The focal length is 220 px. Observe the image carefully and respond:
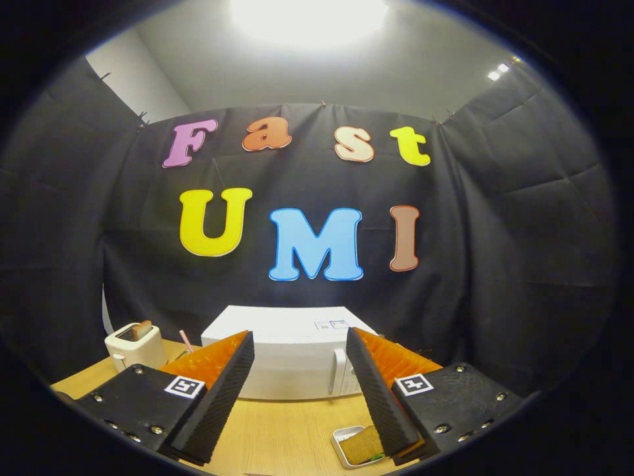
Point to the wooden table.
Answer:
(281, 436)

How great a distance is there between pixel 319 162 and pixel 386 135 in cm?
43.3

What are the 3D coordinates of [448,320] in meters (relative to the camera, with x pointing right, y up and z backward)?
(0.611, -0.418, -0.792)

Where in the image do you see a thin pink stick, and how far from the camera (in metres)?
[185, 340], 0.523 metres

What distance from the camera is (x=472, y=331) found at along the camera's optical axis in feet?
2.142

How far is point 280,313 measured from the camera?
0.636 meters

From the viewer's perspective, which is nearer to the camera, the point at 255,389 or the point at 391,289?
the point at 255,389

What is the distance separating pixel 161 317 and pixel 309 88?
8.353 ft

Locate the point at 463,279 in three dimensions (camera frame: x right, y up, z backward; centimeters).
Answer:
(65.2, -20.1, -78.4)

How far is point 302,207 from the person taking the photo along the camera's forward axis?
828mm

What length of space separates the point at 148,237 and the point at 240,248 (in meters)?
0.436

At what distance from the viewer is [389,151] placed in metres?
0.935

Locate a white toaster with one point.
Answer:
(137, 345)

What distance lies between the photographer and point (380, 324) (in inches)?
32.15

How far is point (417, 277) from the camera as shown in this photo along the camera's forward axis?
85.3 centimetres

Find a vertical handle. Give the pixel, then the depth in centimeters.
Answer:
[337,372], 42.3 centimeters

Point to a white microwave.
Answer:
(287, 357)

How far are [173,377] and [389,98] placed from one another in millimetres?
2573

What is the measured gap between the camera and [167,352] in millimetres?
605

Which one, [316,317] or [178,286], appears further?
[178,286]

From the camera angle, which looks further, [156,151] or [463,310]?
[156,151]

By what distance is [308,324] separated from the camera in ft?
1.775
